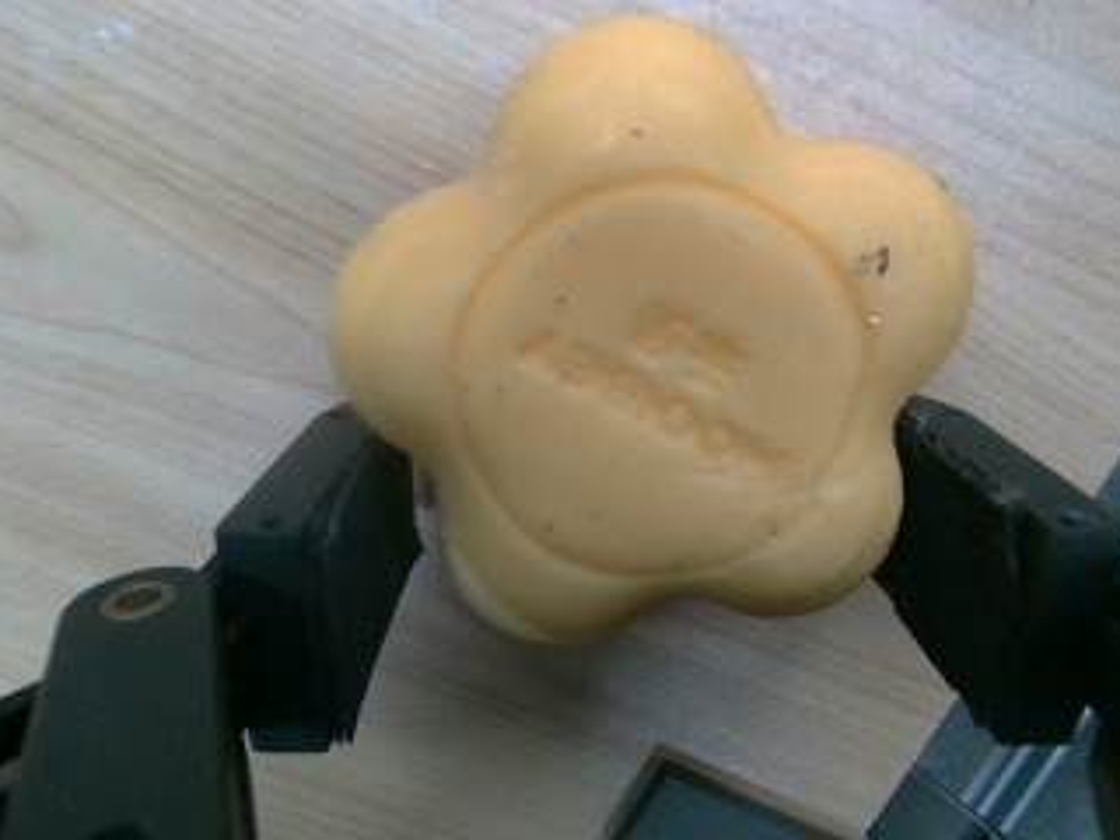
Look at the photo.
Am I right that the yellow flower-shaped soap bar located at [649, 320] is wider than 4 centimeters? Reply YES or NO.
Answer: YES.
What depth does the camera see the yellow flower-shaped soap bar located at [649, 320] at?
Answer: 61 millimeters.
